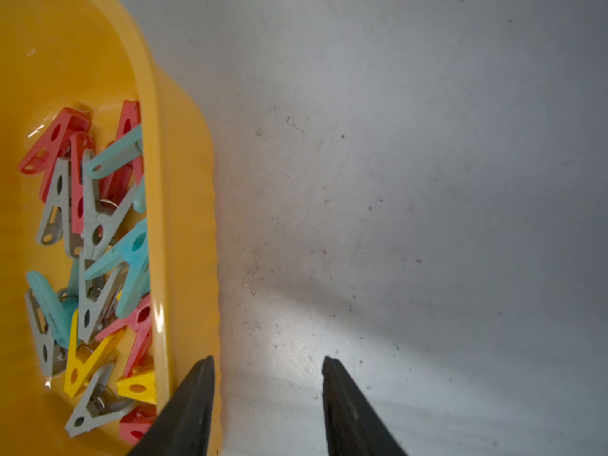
Q: how far are the fingertips from the red peg at <136, 421>, in centimeters? Return JSON. Answer: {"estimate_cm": 12.0}
how far do I still have to push forward to be even with the red clothespin at <70, 121>
In centimeters, please. Return JSON. Answer: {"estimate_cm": 10.4}
Relative to the claw's center line in the wrist camera, how far up or down is the red clothespin at <70, 121>, in centimeters? Return JSON. Positive means down. Answer: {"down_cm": -7.3}
How far left or right of the fingertips is the red clothespin at <70, 121>, in centimeters? Return JSON. Positive means right. Answer: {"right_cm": -12.4}
